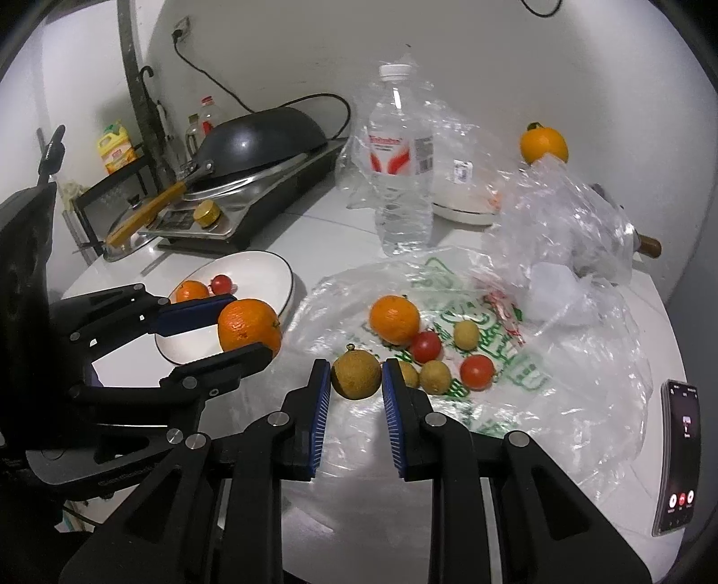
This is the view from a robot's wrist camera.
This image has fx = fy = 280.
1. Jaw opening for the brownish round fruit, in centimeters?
2.3 centimeters
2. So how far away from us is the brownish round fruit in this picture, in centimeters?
11.7 centimeters
